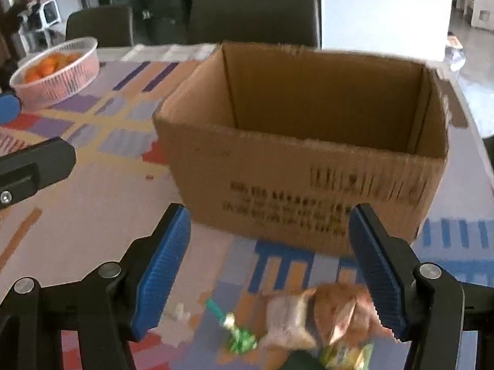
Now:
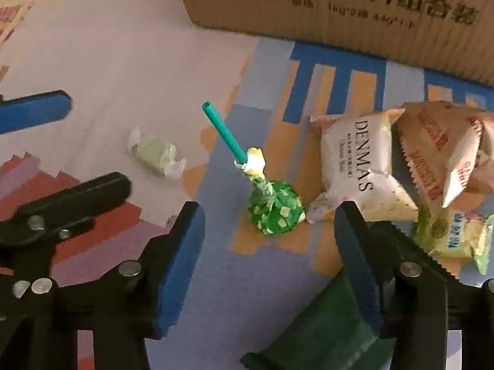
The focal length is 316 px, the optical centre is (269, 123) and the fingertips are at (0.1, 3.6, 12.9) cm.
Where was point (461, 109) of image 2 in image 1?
[350, 290]
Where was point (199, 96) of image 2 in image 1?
[196, 271]
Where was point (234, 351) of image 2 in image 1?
out of view
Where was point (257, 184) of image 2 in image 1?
[230, 330]
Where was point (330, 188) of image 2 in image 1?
[268, 333]
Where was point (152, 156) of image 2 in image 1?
[171, 309]
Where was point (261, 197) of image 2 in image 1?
[232, 335]
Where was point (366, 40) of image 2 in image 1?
[300, 241]
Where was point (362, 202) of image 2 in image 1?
[285, 341]
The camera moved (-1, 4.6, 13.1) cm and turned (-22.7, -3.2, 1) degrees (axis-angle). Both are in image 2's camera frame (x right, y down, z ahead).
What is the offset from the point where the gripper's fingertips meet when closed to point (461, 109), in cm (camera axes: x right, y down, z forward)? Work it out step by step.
Match in image 1: (350, 290)
Lens distortion: too large to triangulate
Depth ≈ 13.0 cm
Right of the camera ≈ 9.1 cm
Down from the camera ≈ -0.7 cm
Offset = (right, down, depth) - fingertips = (9.1, -0.7, 13.0) - (0.1, 3.6, 12.9) = (9.0, -4.3, 0.1) cm
Would the fingertips close on that exact spot? no
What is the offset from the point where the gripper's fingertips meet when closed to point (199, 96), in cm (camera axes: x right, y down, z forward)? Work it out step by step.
Match in image 1: (196, 271)
Lens distortion: too large to triangulate
Depth ≈ 19.4 cm
Right of the camera = (x - centre x) × depth / focal length = (199 - 269) × 19.4 / 316 = -4.3 cm
Down from the camera = (y - centre y) × depth / focal length = (96 - 123) × 19.4 / 316 = -1.7 cm
Offset = (right, down, depth) - fingertips = (-4.3, -1.7, 19.4) - (0.1, 3.6, 12.9) = (-4.4, -5.3, 6.5) cm
Would the fingertips close on that exact spot? no
